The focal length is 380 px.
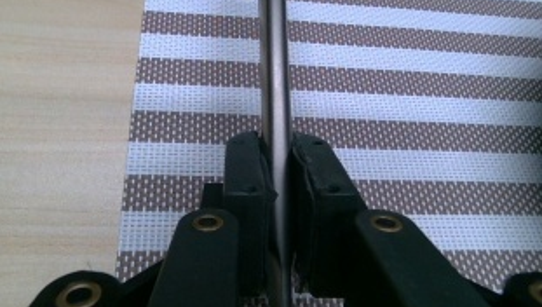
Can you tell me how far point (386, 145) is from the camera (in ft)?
0.430

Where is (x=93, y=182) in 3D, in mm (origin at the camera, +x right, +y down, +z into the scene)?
(-53, 9, 109)

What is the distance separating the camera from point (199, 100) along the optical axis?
0.418ft

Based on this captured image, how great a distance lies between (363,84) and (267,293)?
0.087 m

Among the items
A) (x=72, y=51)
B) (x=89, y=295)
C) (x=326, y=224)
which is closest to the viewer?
(x=89, y=295)

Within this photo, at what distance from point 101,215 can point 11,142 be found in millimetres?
38

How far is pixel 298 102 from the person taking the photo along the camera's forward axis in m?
0.133

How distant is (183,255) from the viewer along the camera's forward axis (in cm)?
6.2

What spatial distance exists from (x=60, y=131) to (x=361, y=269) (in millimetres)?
98

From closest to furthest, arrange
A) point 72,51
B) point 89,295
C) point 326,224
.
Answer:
1. point 89,295
2. point 326,224
3. point 72,51

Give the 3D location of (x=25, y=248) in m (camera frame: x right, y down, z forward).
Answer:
(-0.067, 0.026, 0.098)

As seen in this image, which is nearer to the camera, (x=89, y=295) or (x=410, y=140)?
(x=89, y=295)

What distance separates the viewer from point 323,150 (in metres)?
0.092

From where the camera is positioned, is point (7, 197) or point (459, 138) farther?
point (459, 138)

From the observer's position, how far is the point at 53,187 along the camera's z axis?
10.7 centimetres

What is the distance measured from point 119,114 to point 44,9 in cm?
5.6

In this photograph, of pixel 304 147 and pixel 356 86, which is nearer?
pixel 304 147

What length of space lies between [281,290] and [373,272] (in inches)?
1.06

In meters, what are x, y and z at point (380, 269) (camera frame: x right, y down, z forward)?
(0.017, 0.019, 0.062)

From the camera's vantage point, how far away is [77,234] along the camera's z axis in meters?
0.102

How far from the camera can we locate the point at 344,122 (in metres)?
0.132

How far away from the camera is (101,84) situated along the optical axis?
0.407 ft

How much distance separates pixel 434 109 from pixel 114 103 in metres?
0.113
